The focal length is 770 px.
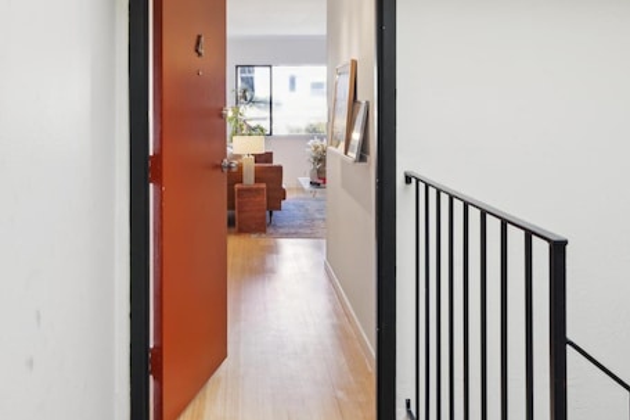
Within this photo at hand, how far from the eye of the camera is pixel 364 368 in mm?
3653

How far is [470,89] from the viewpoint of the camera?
264 cm

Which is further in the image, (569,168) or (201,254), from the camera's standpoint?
(201,254)

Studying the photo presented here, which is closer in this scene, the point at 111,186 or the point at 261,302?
the point at 111,186

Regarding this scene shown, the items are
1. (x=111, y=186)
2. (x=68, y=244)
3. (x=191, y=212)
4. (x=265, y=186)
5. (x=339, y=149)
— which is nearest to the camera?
(x=68, y=244)

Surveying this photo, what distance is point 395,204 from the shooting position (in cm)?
262

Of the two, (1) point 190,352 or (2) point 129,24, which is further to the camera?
(1) point 190,352

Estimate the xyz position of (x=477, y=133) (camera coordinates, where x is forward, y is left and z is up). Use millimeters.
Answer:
(2653, -550, 260)

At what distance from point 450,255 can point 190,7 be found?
1524mm

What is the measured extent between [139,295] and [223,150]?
1.13m

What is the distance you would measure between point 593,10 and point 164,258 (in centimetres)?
172

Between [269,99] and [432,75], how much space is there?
9.21m

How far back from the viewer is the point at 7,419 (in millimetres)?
1378

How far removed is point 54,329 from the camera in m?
1.73

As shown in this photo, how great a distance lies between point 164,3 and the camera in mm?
2698

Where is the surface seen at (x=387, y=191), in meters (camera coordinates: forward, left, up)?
(2.61, -0.24, 0.06)

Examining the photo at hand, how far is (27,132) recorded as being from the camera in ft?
4.88

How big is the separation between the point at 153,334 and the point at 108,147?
75 cm

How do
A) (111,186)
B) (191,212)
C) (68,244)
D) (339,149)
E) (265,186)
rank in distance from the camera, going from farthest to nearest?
(265,186)
(339,149)
(191,212)
(111,186)
(68,244)

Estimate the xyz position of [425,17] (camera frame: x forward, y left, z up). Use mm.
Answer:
(2604, -371, 647)

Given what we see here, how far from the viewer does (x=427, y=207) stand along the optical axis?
242 centimetres

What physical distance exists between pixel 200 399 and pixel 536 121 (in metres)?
1.71

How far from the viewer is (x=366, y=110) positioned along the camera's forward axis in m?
3.90
